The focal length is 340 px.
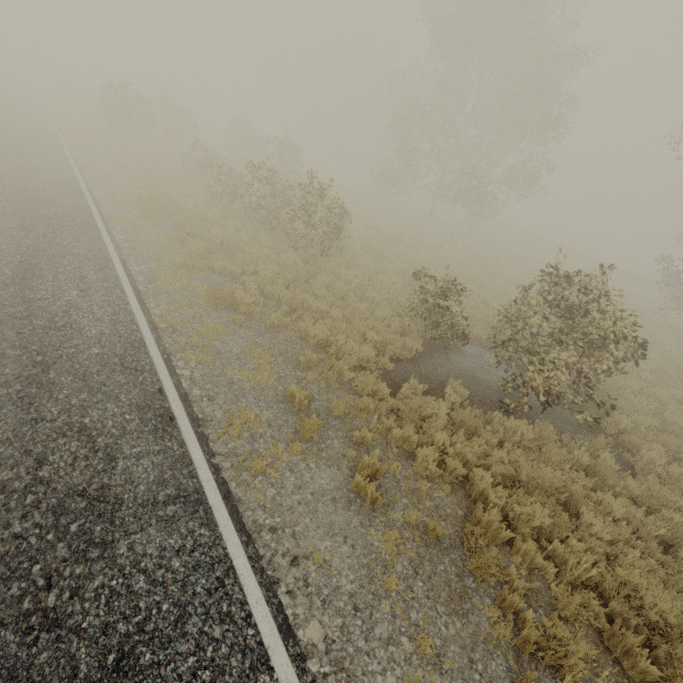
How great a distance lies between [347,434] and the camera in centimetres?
640

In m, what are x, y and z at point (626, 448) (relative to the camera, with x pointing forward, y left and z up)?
(8.93, -7.46, -2.80)

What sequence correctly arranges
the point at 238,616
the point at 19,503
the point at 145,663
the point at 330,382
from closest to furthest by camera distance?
the point at 145,663 → the point at 238,616 → the point at 19,503 → the point at 330,382

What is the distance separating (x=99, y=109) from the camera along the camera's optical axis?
28469 millimetres

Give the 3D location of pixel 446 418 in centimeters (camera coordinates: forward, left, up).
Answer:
(715, -220, -162)

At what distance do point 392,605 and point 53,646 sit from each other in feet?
11.2

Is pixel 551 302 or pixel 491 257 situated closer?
pixel 551 302

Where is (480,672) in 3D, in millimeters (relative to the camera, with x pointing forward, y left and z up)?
(3873, -1579, -3758)

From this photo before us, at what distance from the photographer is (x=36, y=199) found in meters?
11.1

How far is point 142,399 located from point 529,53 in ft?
101

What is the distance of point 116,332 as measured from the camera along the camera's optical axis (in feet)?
22.2

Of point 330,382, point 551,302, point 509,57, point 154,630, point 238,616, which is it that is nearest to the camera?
point 154,630

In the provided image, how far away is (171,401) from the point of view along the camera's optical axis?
18.7 ft

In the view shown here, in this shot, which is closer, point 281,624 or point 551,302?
point 281,624

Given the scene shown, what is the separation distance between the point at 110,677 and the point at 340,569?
2457mm

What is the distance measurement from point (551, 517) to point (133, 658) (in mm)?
6003

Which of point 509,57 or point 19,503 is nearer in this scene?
point 19,503

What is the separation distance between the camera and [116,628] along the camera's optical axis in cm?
321

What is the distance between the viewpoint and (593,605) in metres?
4.86
